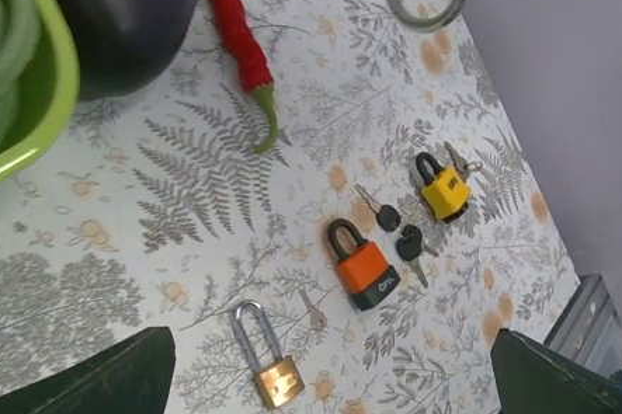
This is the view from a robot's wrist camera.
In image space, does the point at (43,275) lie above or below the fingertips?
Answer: above
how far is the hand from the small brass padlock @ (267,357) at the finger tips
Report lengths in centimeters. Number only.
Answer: 23.8
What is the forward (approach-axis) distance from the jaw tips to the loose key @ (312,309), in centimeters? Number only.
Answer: 16.4
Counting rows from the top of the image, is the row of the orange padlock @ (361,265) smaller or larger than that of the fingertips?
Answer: smaller
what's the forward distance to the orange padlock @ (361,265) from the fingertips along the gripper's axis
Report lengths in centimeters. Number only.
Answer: 20.1
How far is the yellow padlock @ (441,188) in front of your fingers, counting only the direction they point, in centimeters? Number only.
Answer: 31.3
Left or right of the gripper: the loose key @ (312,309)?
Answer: left
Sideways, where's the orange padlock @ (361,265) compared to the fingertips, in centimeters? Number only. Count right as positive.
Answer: 1.8
